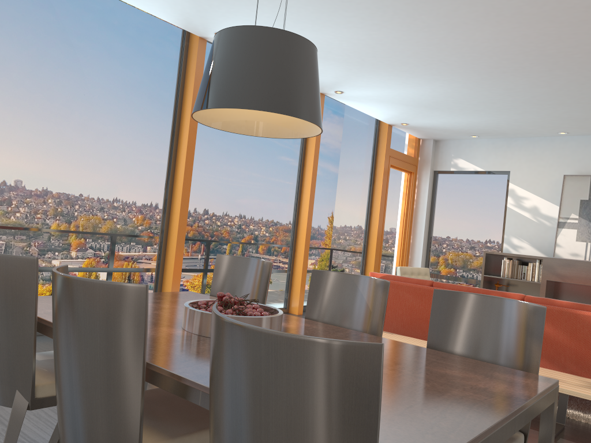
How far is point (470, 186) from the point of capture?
9.30 meters

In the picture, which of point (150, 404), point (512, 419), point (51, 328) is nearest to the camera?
point (512, 419)

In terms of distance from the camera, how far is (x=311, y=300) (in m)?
2.75

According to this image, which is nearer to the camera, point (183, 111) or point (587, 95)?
point (183, 111)

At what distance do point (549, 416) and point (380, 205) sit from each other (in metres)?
6.93

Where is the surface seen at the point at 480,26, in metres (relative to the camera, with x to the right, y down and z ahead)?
(1.65, -1.70, 4.57)

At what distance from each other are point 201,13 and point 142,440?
14.2 ft

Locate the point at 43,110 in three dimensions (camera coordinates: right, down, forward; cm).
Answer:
(-222, -94, 451)

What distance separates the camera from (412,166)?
9551 mm

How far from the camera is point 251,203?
21.6 feet

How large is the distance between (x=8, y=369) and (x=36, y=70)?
3328 millimetres

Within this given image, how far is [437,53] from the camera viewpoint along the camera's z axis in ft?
17.4

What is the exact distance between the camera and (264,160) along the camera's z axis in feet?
22.0

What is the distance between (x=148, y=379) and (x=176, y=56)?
4615 millimetres

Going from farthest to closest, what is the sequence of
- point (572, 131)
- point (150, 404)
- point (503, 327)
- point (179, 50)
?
point (572, 131), point (179, 50), point (503, 327), point (150, 404)

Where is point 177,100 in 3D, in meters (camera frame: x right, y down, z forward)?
(-1.29, -1.27, 5.58)

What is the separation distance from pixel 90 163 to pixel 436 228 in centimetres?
667

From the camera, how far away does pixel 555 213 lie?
8.30m

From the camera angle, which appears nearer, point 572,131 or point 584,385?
point 584,385

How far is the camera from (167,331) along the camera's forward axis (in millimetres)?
2033

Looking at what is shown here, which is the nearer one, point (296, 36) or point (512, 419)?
point (512, 419)

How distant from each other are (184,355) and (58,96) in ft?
12.2

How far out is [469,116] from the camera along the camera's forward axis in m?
7.71
